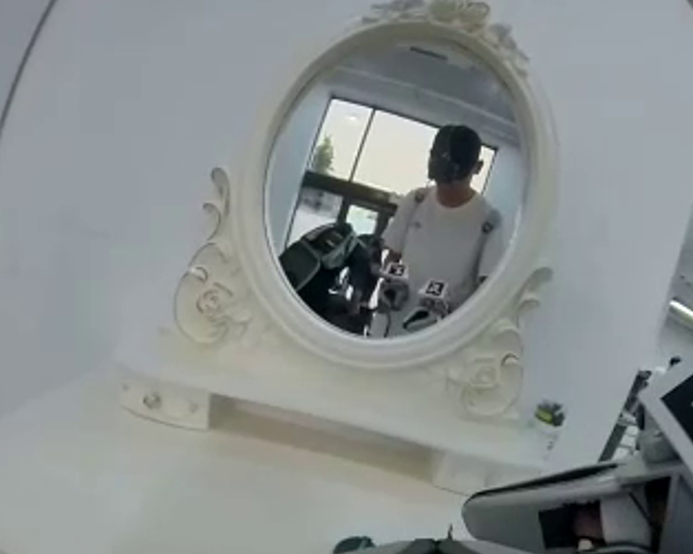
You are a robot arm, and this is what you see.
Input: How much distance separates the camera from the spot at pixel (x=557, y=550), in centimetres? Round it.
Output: Looks like 9 centimetres.
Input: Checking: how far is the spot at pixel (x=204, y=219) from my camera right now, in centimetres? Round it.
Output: I'd say 61 centimetres.
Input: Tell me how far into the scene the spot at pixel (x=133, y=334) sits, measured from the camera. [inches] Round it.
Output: I'd estimate 25 inches.
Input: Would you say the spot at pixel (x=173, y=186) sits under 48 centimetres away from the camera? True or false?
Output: false
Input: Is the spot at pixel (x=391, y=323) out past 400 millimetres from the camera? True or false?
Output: true
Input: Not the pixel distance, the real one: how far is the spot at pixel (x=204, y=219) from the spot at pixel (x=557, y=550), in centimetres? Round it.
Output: 65 centimetres or so.
